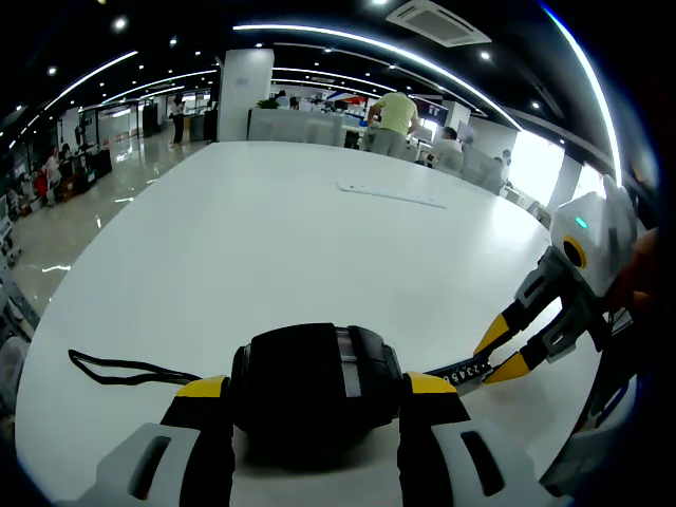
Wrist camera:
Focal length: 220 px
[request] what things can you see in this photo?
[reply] there's a black object with a cord loop and a numbered black strip, two grippers, a thin pale strip on a table, and people, chairs and ceiling lights in the background.
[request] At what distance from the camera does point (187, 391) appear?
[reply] It's 2.8 inches away.
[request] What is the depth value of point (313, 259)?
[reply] Somewhere near 10.2 inches.
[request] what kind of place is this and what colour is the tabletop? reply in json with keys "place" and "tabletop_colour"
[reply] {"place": "office", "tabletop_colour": "white"}
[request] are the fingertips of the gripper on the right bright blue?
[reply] no, the fingertips of the gripper on the right are yellow.
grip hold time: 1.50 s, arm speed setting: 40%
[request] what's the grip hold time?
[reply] the grip hold time is 1.50 s.
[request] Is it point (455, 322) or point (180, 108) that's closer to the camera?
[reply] The nearer one is point (455, 322).
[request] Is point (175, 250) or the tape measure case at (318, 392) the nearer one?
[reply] The tape measure case at (318, 392) is in front.
